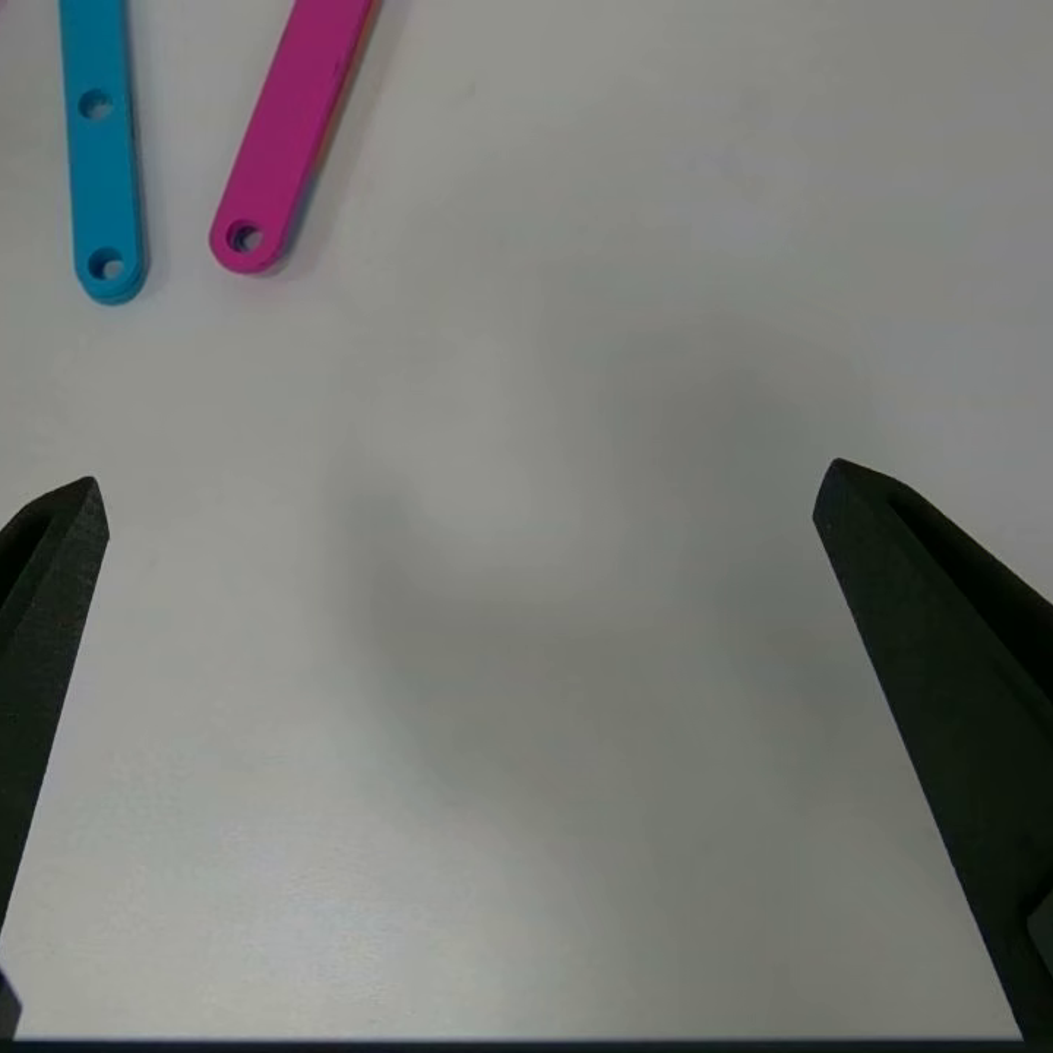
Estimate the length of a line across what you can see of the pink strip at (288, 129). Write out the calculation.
Actual size ≈ 2.1 cm
Opposite edges: (252, 116), (325, 144)
Size in the image = sqrt((325 - 252)^2 + (144 - 116)^2) = 78 px
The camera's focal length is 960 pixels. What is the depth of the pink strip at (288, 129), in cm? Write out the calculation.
Distance = focal length * actual size / size in the image = 960 * 2.1 / 78 = 25.8 cm
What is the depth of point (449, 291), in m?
0.251
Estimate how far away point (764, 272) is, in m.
0.242
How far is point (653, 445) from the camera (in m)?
0.237
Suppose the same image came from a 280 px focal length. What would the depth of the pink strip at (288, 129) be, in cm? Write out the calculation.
Distance = focal length * actual size / size in the image = 280 * 2.1 / 78 = 7.5 cm
